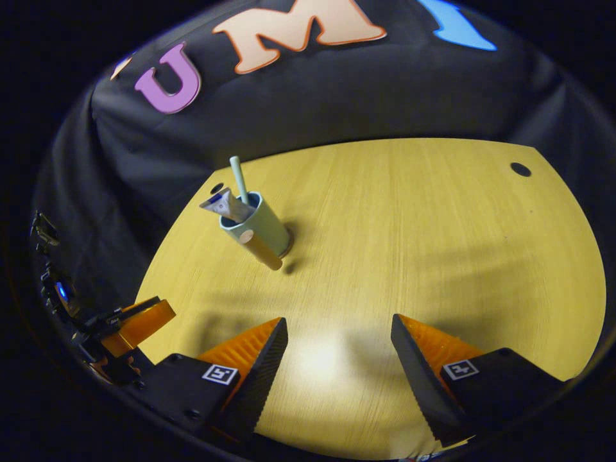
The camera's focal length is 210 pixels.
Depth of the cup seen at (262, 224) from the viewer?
Estimated at 32.3 centimeters.
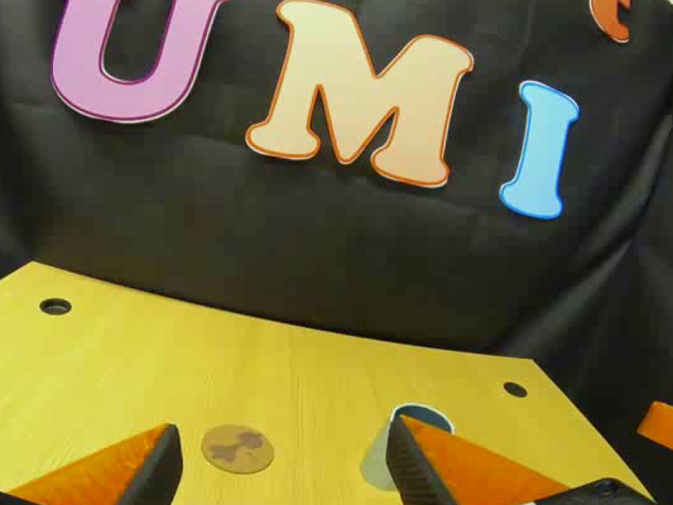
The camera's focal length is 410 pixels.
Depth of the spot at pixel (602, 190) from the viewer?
Estimated at 72.9 centimeters.
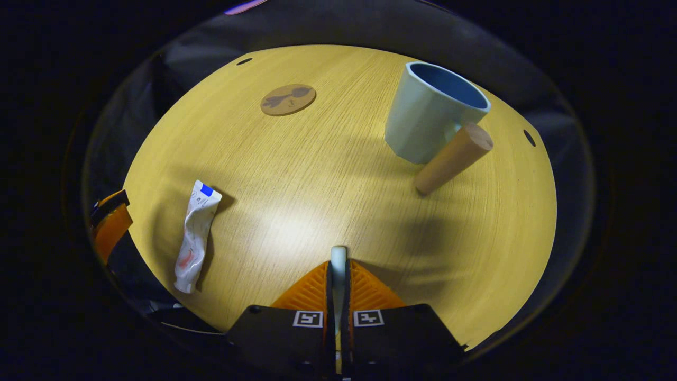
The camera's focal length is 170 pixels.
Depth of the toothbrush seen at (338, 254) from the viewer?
Estimated at 13.7 centimeters.
